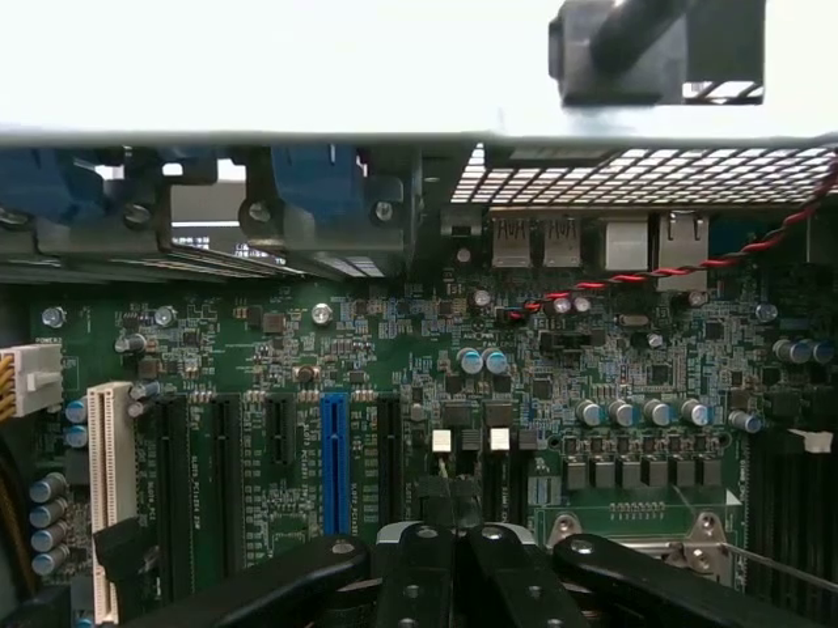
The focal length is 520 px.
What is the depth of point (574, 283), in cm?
19.4
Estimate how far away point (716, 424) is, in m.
0.20
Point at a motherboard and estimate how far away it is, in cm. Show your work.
Pixel: (295, 411)
Edges: (39, 444), (764, 425)
Apparent size = sqrt((764 - 39)**2 + (444 - 425)**2) = 725 px
True size ~ 27.5 cm
Distance from the camera = focal length * true size / apparent size = 520 * 27.5 / 725 = 19.7 cm
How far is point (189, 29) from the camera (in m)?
0.04
